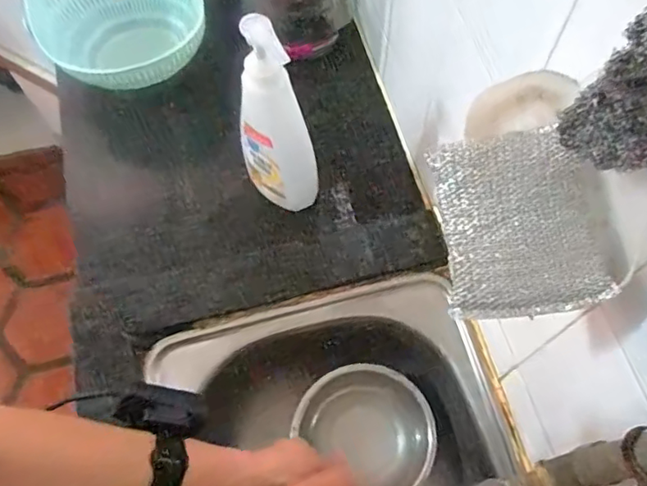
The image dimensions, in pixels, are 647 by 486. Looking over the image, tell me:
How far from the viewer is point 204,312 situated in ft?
2.239

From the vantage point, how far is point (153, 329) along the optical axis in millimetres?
674

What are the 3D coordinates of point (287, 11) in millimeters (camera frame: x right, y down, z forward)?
(-49, -318, 780)

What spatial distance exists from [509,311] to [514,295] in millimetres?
13

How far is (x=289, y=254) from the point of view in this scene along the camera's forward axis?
28.00 inches

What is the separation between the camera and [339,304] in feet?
2.250

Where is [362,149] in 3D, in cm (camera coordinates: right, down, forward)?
(5.4, -13.2, 78.8)

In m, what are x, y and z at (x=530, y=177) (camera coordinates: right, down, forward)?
(0.125, -0.039, 0.333)

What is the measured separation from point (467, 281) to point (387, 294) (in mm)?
349

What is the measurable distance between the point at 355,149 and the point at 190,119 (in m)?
0.247

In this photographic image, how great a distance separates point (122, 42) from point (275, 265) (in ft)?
1.519

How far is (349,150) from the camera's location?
2.584ft

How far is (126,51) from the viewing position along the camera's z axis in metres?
0.908

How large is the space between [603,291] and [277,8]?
0.619 meters

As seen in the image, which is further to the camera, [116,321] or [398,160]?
[398,160]

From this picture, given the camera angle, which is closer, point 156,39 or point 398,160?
point 398,160

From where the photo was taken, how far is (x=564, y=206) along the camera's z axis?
324 millimetres

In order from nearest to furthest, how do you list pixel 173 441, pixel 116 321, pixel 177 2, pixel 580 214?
pixel 580 214, pixel 173 441, pixel 116 321, pixel 177 2

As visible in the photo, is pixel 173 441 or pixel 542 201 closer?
pixel 542 201

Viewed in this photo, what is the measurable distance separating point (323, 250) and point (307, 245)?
0.070 ft

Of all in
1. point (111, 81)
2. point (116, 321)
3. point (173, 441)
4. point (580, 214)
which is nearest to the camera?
point (580, 214)

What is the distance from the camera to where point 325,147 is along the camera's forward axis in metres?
0.790

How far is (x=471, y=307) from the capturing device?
1.128 feet
